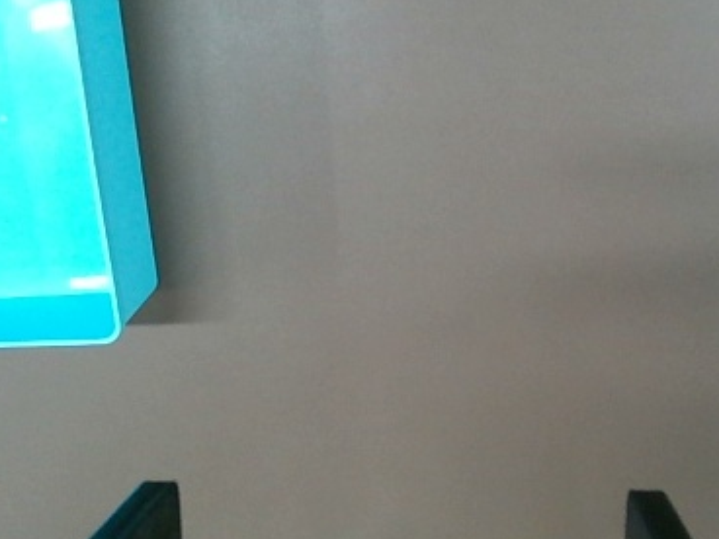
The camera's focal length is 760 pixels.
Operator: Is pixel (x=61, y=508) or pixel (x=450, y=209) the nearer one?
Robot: pixel (x=450, y=209)
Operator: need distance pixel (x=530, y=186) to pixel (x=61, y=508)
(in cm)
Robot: 52.1 cm
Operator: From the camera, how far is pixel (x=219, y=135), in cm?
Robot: 63.3 cm
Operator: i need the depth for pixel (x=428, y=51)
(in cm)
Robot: 59.5 cm
